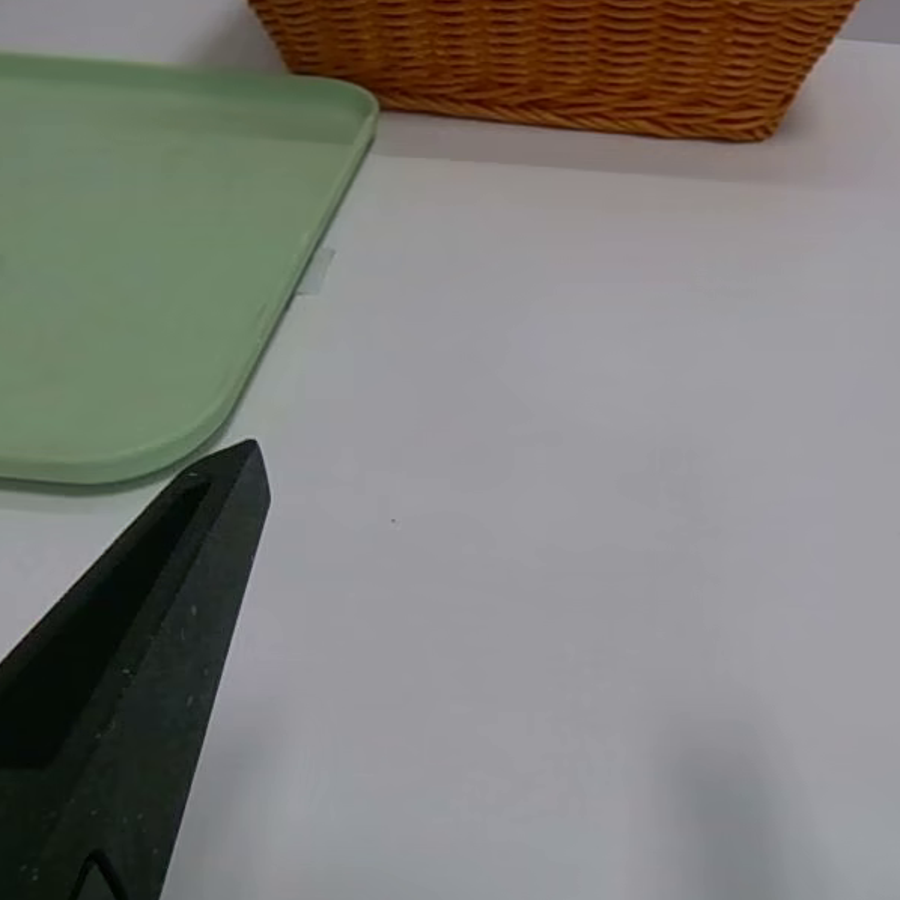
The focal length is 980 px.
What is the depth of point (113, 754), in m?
0.08
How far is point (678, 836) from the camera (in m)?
0.19
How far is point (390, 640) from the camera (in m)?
0.22
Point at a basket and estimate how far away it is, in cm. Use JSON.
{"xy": [649, 50], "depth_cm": 40.9}
